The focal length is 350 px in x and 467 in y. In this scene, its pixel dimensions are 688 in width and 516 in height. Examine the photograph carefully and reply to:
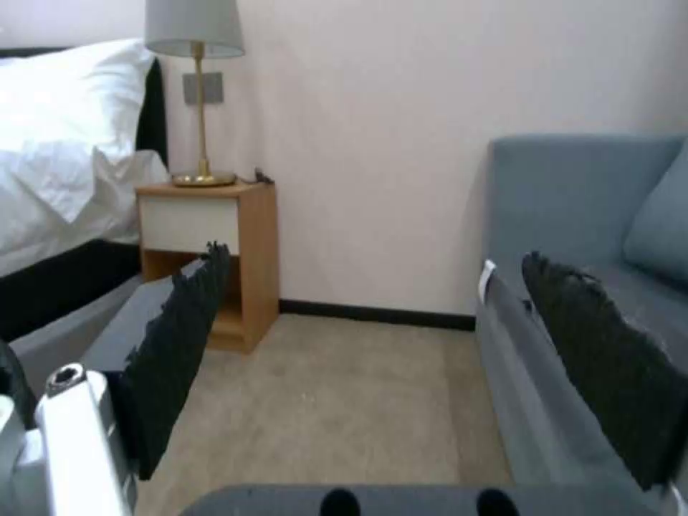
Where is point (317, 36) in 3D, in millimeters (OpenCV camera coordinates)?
(-107, -645, 1338)

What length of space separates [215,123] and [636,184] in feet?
5.006

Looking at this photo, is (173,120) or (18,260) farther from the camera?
(173,120)

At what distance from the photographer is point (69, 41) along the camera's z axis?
1.508m

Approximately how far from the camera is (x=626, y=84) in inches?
45.38

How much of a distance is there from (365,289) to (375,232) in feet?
0.611

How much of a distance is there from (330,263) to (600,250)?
0.940m

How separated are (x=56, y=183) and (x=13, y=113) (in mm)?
451

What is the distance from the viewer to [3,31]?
5.095ft

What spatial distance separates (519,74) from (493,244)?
46.7cm

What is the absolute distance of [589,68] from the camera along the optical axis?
1168 mm

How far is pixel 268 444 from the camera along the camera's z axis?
0.875 metres

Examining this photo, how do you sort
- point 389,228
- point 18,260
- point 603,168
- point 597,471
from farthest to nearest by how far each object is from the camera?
point 389,228 > point 603,168 > point 18,260 > point 597,471

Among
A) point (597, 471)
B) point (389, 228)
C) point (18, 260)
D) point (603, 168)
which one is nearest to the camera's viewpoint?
point (597, 471)

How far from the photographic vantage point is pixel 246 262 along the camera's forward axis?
121.3 cm

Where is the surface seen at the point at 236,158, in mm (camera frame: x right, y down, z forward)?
(-466, -322, 1487)

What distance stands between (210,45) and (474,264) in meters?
1.123

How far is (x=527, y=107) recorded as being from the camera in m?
1.226

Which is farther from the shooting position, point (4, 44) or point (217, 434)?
point (4, 44)

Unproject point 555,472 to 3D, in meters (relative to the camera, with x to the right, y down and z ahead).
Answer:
(0.304, 0.232, 0.500)

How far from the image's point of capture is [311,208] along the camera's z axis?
1.451m

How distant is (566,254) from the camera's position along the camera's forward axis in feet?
3.614

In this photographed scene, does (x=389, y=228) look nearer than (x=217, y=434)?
No
